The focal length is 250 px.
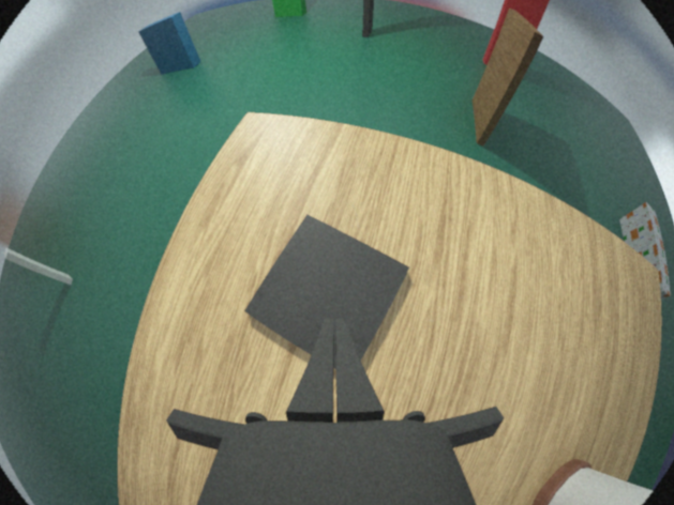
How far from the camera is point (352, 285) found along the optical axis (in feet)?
0.579

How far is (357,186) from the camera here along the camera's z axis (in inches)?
8.42

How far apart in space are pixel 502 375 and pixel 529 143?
1.778 meters

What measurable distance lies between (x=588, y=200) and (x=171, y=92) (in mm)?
3413

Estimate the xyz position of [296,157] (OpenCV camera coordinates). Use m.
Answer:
(-0.040, -0.093, 0.227)

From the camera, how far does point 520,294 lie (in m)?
0.177

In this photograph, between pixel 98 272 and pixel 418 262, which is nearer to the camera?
pixel 418 262

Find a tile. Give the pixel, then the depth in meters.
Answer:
(327, 287), 0.176 meters

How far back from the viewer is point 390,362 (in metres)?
0.165

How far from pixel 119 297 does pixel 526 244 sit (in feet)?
5.014

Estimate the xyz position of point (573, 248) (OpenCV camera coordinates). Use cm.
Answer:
(26.9, -0.5, 18.9)

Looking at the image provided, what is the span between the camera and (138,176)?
118.0 cm

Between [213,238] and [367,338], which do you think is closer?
[367,338]

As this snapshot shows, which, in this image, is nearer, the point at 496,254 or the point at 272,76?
the point at 496,254

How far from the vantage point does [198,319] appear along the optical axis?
177 mm

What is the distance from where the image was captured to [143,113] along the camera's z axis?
144.2 centimetres

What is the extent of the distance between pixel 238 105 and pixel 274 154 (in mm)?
1514

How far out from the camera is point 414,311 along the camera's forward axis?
17.7 cm
